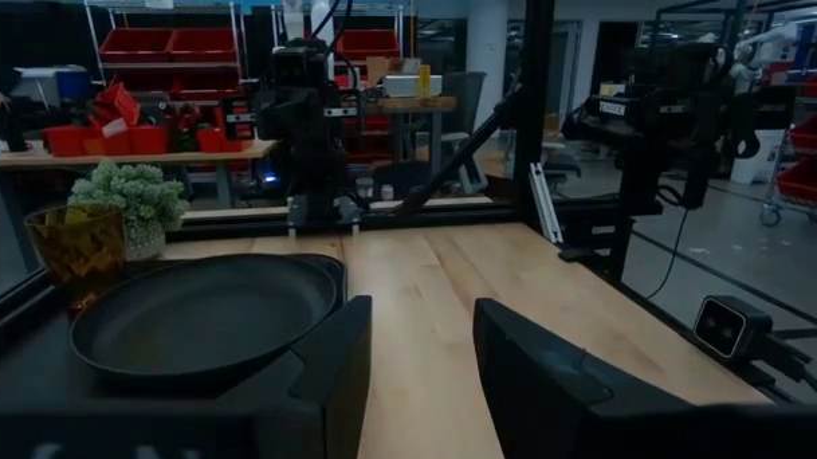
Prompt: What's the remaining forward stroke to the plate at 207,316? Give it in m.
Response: 0.319 meters

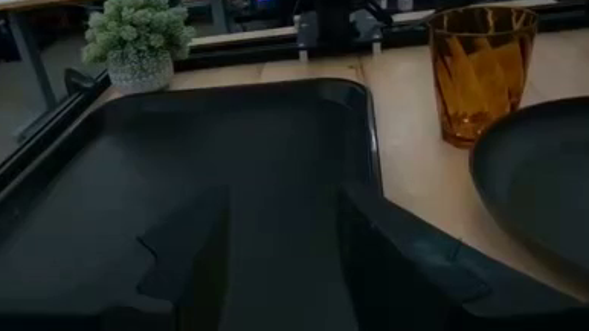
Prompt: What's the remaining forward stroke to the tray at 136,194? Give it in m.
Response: 0.315 meters

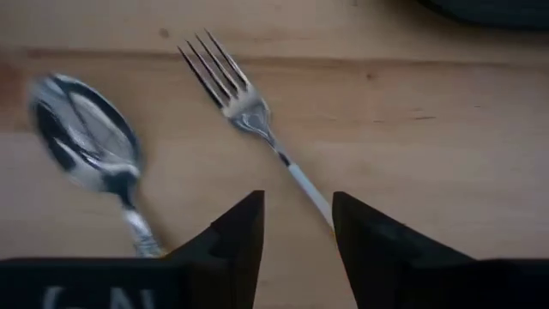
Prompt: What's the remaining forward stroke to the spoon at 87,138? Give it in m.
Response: 0.041 meters

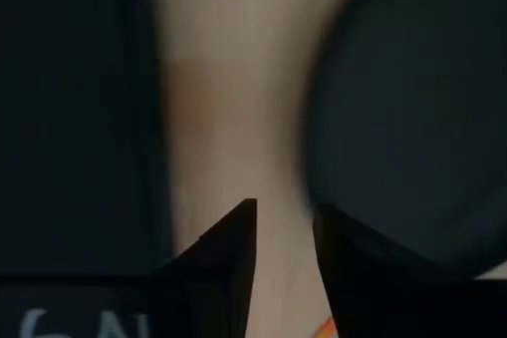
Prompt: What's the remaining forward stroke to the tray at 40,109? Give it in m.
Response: 0.052 meters

